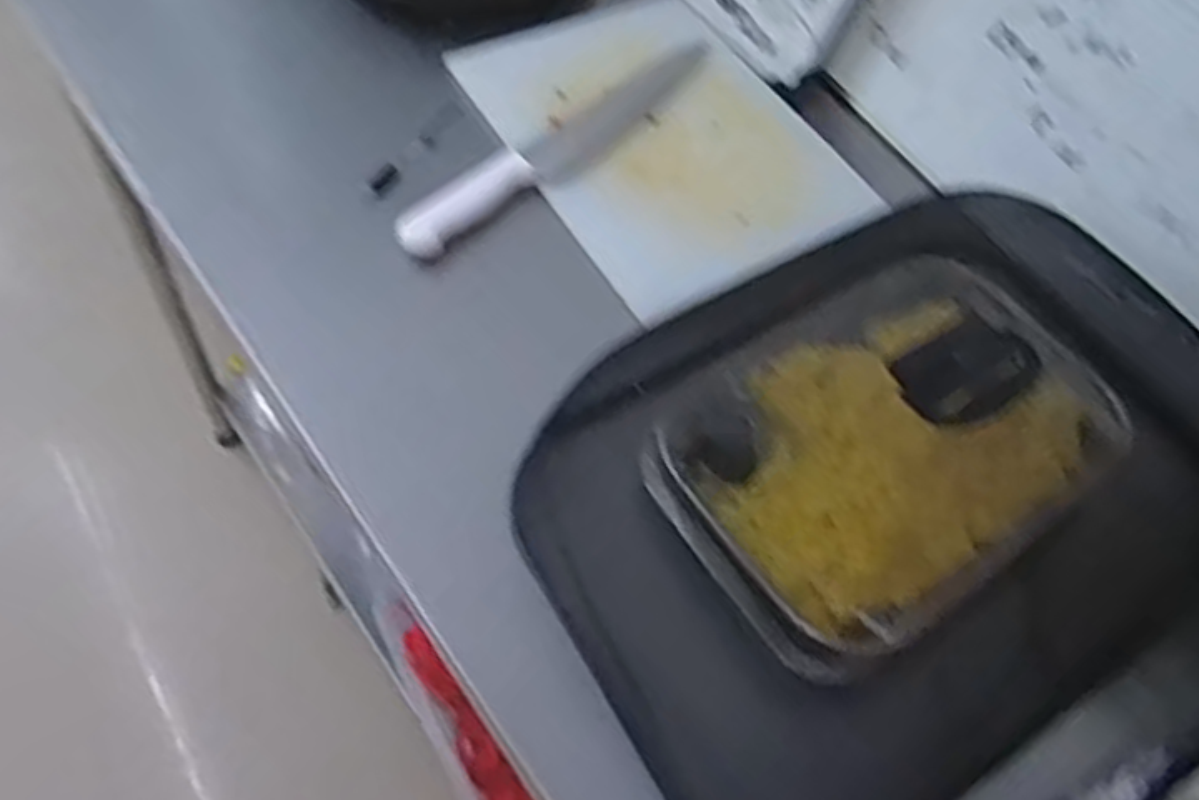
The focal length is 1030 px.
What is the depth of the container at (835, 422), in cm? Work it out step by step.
Opposite edges: (717, 586), (1043, 325)
Actual size ≈ 28.2 cm
Size in pixels = √((1043 - 717)² + (586 - 325)²) = 418 px
Depth = focal length × actual size / size in pixels = 1030 × 28.2 / 418 = 69.5 cm
